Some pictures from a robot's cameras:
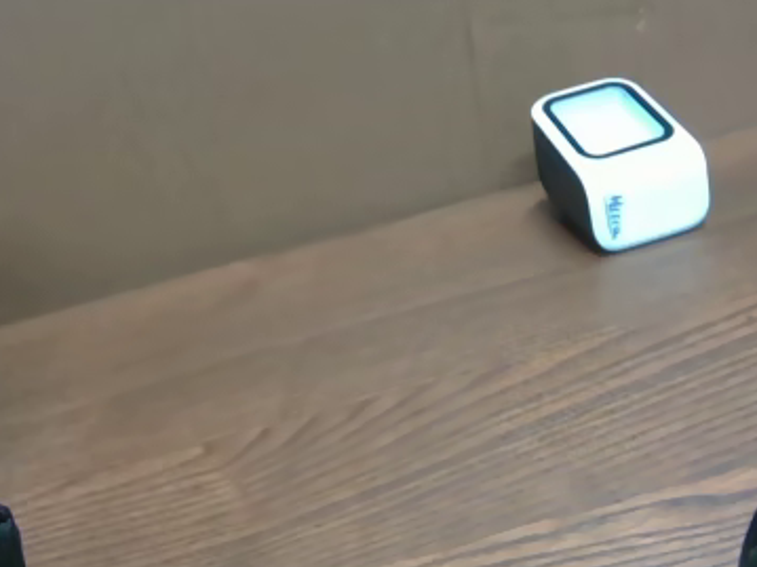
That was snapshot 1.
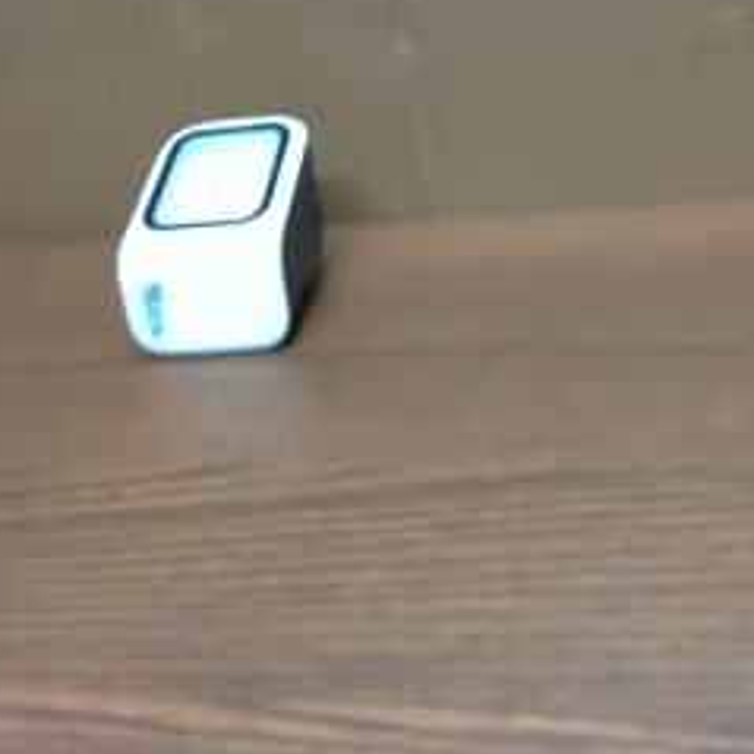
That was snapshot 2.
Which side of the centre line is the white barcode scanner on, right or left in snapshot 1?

Right.

